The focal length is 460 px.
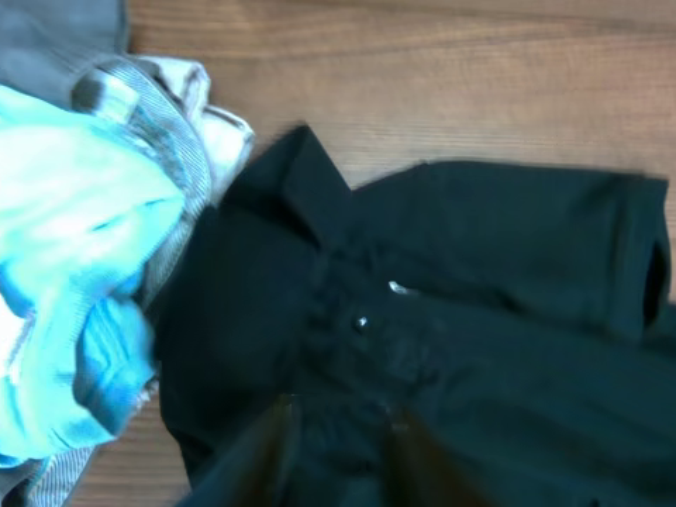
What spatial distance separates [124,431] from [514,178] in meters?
0.32

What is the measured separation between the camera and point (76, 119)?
20.0 centimetres

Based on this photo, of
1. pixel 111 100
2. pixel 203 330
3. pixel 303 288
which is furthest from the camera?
pixel 303 288

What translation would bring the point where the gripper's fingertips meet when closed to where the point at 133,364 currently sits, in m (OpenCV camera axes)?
(-0.095, 0.017, 0.117)

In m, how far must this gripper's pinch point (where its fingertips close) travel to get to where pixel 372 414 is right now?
0.22

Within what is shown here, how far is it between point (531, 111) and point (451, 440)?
0.24 metres

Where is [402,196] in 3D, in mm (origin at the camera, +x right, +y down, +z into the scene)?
(45, -40, 319)

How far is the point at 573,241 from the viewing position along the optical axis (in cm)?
32.1

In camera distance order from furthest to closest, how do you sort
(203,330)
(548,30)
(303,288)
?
1. (548,30)
2. (303,288)
3. (203,330)

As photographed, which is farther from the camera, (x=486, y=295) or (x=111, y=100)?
(x=486, y=295)

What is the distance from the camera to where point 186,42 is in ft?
1.06

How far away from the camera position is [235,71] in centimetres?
32.3

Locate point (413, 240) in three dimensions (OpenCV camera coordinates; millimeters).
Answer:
(52, -9, 314)

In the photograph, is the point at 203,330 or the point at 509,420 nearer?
the point at 203,330

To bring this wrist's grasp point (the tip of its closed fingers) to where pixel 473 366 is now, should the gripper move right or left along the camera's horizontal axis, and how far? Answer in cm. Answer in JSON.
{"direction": "right", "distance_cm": 9.2}

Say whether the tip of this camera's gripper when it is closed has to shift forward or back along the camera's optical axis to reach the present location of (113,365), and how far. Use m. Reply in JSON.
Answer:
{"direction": "forward", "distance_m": 0.111}

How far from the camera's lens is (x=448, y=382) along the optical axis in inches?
12.00

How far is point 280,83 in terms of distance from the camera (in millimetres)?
324

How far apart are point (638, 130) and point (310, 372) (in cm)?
29.9

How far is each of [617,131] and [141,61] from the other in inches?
12.95

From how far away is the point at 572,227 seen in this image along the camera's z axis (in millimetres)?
322

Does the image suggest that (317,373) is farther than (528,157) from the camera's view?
No

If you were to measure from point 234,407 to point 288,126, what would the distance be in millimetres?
191

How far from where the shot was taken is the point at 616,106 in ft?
1.11

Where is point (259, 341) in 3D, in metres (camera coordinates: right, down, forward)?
(-0.048, 0.054, 0.280)

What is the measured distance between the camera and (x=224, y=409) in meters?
0.28
